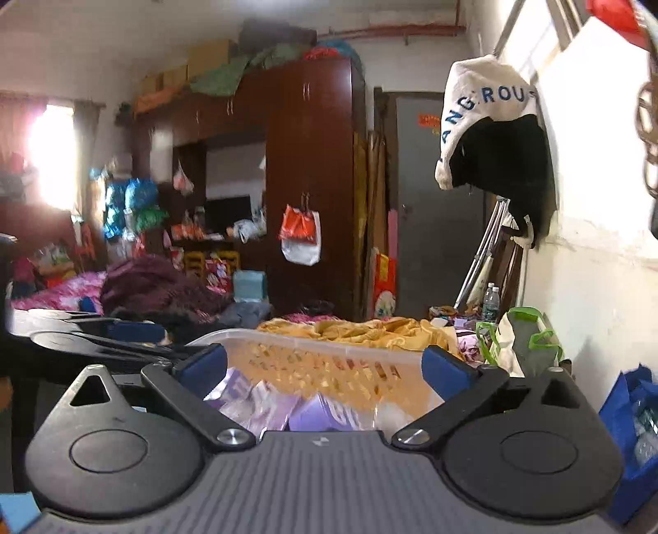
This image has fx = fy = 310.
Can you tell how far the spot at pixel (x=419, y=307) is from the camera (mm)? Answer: 2607 millimetres
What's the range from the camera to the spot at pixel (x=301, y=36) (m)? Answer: 2.320 metres
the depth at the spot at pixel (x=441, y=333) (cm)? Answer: 106.0 centimetres
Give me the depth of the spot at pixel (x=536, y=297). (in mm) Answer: 1117 millimetres
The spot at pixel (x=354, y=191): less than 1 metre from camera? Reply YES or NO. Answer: NO
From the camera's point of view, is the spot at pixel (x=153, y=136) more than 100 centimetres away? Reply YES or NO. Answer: YES
